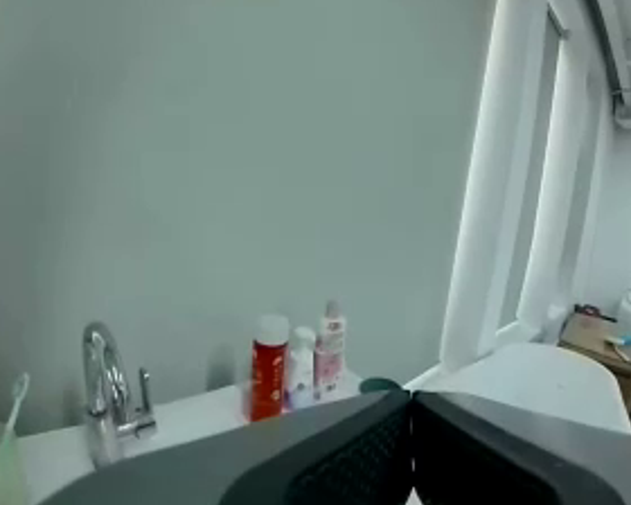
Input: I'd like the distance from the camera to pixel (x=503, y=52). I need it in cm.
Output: approx. 113.6 centimetres
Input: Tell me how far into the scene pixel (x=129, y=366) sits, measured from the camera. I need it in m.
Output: approx. 0.651 metres
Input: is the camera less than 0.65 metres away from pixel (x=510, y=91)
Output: no
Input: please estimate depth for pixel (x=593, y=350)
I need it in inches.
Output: approx. 55.0 inches
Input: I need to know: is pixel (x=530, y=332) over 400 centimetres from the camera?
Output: no
